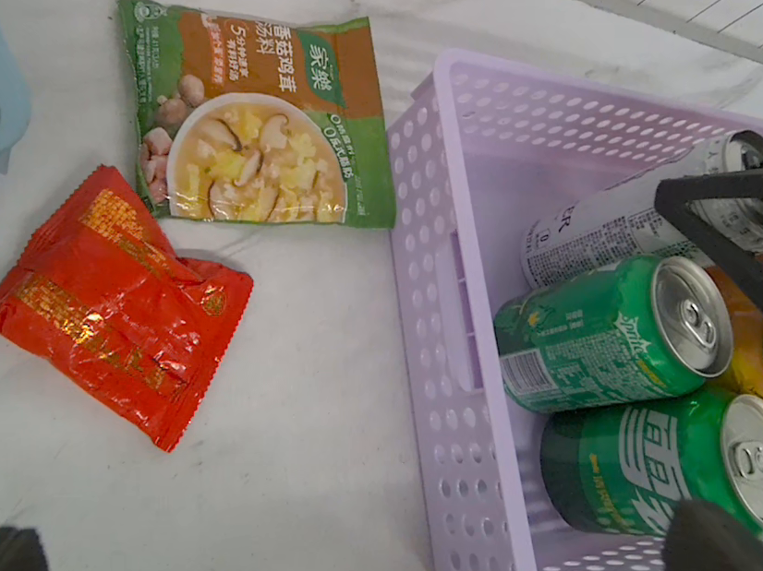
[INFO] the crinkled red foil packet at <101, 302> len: 10 cm
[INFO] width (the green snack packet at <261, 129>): 14 cm
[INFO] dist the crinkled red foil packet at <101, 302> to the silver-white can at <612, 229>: 27 cm
